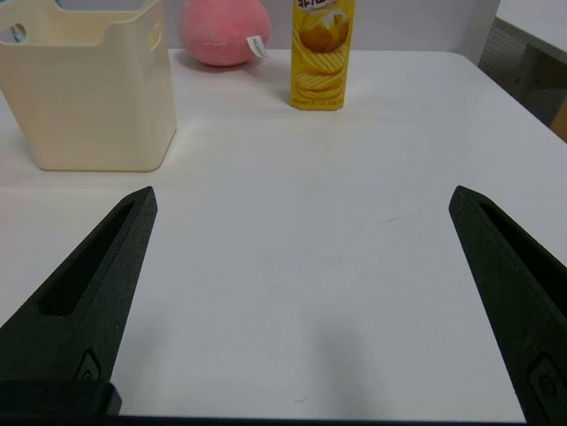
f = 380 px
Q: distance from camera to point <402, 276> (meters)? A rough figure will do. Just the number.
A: 0.25
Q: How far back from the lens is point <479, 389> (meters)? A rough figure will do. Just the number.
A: 0.19
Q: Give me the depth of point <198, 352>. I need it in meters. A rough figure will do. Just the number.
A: 0.20
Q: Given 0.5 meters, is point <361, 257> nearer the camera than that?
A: yes
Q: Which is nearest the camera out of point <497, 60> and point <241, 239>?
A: point <241, 239>
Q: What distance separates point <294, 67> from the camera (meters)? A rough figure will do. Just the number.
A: 0.41
